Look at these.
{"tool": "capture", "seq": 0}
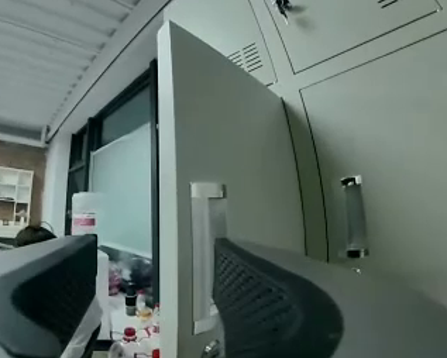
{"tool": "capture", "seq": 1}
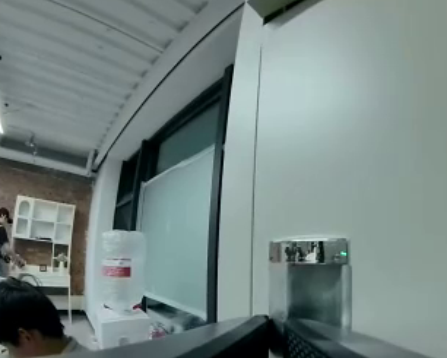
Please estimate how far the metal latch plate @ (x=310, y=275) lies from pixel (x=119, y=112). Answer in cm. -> 325.6
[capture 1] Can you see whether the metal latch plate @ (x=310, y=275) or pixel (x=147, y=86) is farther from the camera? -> pixel (x=147, y=86)
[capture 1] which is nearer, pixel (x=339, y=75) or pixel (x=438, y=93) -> pixel (x=438, y=93)
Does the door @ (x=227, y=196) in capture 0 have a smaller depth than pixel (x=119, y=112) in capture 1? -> Yep
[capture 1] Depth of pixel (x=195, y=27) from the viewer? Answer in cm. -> 162.4
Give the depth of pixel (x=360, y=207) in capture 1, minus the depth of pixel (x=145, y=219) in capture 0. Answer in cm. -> -174.5
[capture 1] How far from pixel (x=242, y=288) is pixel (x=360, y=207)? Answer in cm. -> 7.4
